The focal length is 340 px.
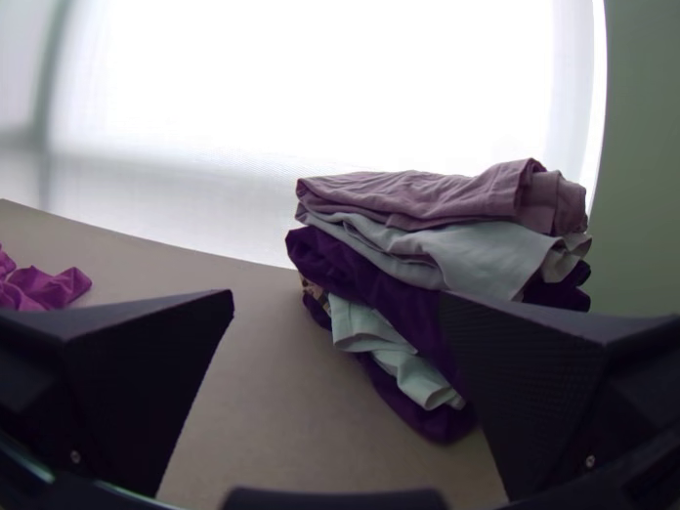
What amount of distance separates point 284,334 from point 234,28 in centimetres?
57.5

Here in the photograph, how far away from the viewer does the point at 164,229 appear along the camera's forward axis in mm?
659

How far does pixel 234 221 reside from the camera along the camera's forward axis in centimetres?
65.5

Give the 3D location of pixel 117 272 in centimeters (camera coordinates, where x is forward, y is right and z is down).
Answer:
(41.9, -32.7, 3.5)

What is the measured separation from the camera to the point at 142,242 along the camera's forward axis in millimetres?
548

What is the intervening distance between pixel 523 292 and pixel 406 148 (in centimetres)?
46.1

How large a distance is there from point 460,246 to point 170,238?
2.054ft

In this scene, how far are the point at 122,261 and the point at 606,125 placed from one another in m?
1.009

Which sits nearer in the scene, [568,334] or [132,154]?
[568,334]

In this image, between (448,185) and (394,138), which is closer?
(448,185)

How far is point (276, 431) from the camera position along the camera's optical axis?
235 mm

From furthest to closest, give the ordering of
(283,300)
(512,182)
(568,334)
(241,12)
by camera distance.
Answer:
(241,12) → (283,300) → (512,182) → (568,334)

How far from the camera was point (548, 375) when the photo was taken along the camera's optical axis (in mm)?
54

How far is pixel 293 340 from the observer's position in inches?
14.51

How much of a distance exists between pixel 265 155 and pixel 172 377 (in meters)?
0.598

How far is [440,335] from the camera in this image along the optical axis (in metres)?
0.256

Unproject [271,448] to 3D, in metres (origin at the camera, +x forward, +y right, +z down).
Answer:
(0.217, -0.050, 0.146)

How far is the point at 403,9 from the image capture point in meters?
0.518

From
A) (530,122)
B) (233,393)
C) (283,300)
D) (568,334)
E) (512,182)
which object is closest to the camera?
(568,334)

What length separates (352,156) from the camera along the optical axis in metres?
0.619

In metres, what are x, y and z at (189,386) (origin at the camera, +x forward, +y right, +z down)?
(0.079, -0.040, 0.036)

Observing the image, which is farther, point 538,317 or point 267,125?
point 267,125

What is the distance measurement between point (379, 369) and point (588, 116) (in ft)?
2.436
